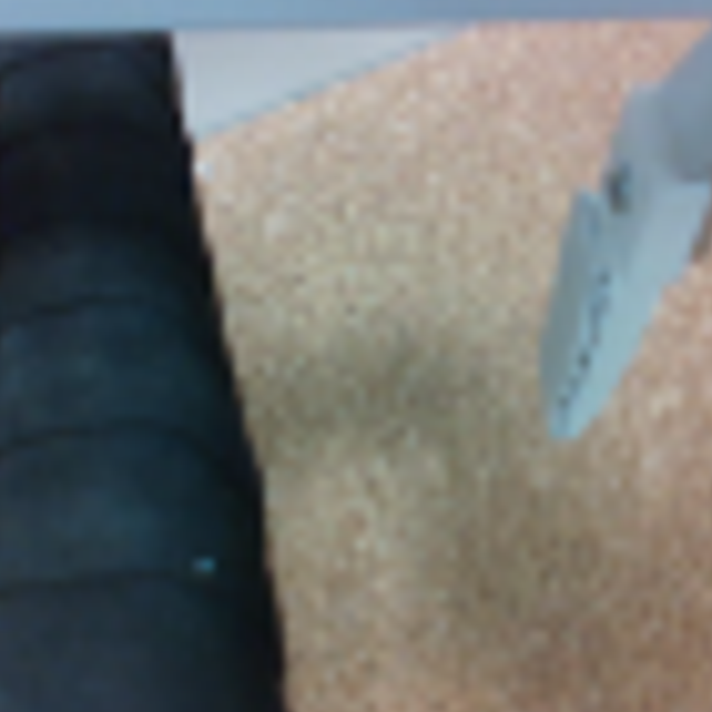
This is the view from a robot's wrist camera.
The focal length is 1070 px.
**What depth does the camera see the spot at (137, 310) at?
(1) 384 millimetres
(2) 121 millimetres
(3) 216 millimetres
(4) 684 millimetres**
(2) 121 millimetres

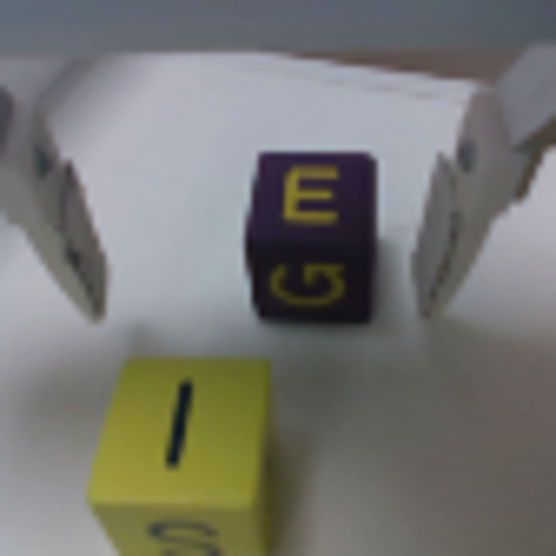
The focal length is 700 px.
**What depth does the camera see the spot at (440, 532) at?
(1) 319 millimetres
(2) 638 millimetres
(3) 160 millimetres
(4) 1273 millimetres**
(3) 160 millimetres

